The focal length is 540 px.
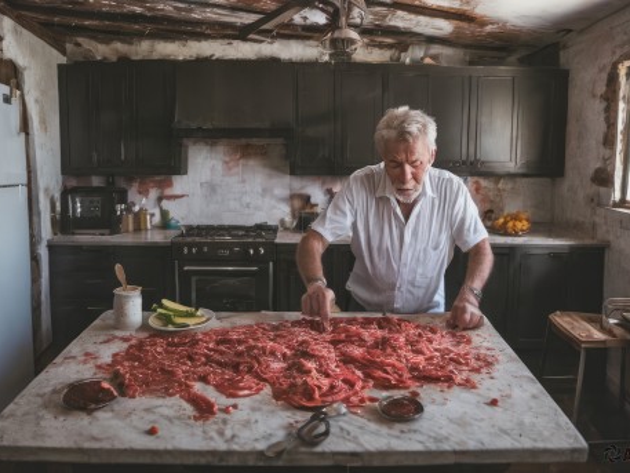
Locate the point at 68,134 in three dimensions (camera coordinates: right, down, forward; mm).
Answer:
(-2241, -927, 4940)

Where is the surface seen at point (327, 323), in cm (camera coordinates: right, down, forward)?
(5, 37, 229)

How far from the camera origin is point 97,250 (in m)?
4.67

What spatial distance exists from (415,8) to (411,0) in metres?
0.22

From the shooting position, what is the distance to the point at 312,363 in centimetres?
189

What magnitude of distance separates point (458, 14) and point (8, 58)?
3471mm

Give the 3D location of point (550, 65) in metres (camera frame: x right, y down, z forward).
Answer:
(2.24, -1.62, 5.16)

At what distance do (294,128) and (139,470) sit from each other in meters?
3.78

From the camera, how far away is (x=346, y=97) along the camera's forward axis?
4.93 m

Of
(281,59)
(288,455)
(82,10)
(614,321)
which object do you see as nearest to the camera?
(288,455)

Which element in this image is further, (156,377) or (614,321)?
(614,321)

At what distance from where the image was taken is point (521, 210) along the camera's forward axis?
5466 millimetres

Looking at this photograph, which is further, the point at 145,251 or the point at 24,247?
the point at 145,251

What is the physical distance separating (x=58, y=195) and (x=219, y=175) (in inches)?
58.5

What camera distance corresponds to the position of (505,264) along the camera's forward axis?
14.8ft

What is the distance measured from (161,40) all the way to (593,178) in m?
4.10

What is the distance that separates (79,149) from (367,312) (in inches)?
138

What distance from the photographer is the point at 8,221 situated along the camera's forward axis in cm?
352

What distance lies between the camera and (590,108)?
4603 mm

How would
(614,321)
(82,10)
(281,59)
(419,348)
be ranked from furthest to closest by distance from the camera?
1. (281,59)
2. (82,10)
3. (614,321)
4. (419,348)

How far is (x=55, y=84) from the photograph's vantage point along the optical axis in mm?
4905

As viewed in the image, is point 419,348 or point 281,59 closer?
point 419,348

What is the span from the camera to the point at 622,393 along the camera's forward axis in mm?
3825
